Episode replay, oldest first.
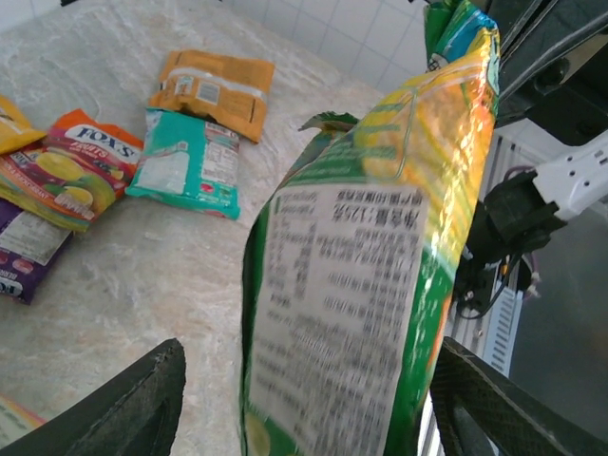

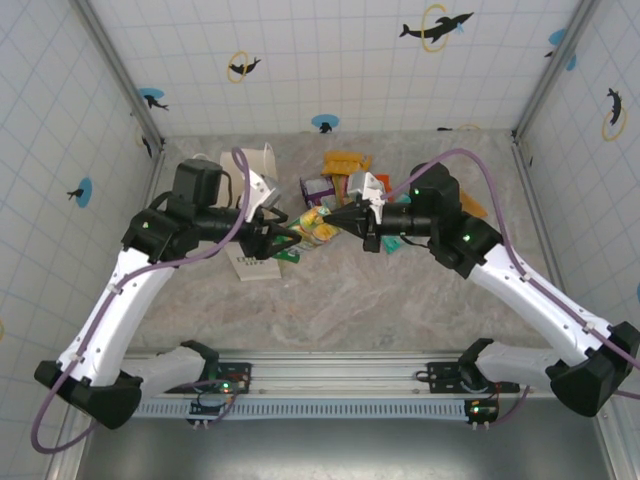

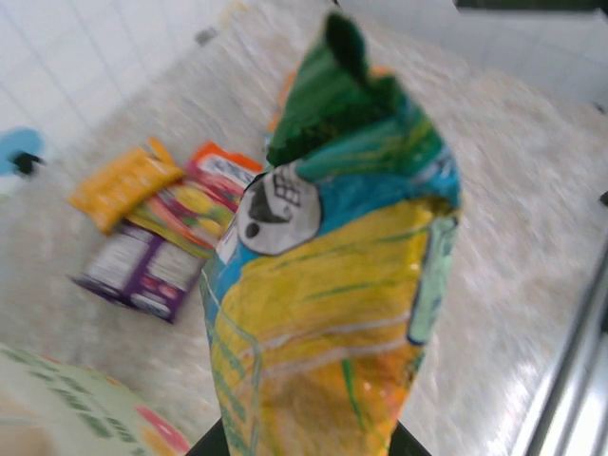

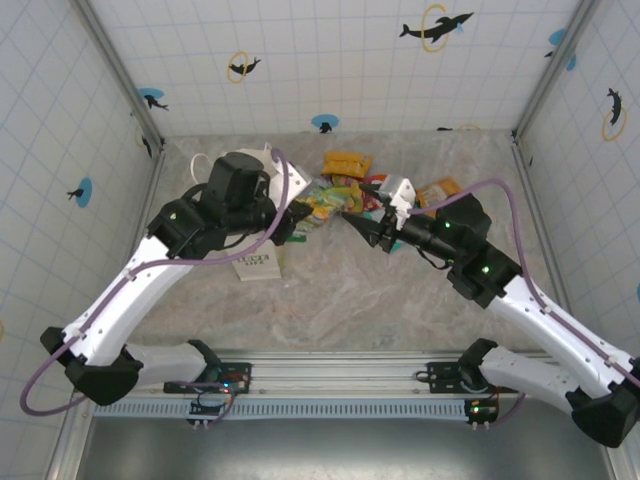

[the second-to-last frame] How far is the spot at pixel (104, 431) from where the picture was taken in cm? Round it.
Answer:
19 cm
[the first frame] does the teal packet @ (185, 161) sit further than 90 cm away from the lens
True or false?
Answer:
false
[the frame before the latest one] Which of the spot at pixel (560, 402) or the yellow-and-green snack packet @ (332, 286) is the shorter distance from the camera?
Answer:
the yellow-and-green snack packet @ (332, 286)
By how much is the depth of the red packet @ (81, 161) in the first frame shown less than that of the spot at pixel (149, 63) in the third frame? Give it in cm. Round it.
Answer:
22 cm
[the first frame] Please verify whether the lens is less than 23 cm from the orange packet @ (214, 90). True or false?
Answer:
false
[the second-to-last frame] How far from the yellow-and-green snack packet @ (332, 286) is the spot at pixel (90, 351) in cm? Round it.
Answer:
46 cm
